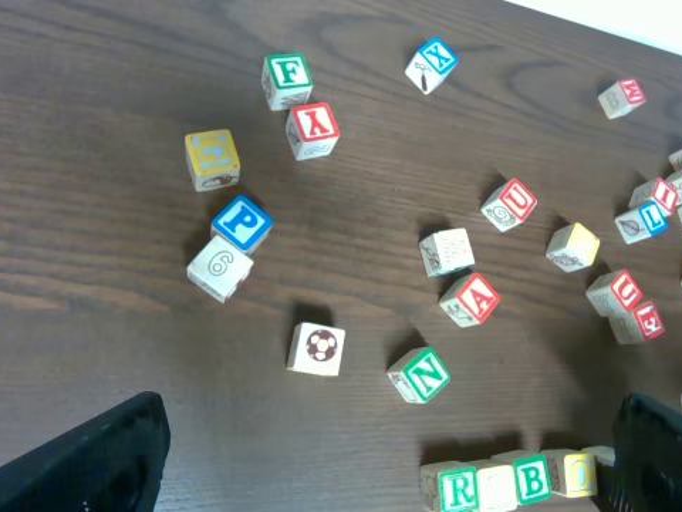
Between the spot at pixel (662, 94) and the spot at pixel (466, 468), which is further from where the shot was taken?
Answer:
The spot at pixel (662, 94), by depth.
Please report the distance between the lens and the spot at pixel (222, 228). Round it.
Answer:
Looks like 31cm.
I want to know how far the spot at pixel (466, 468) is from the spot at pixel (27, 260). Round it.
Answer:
About 32cm apart.
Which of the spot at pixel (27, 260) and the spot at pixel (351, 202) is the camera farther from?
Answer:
The spot at pixel (351, 202).
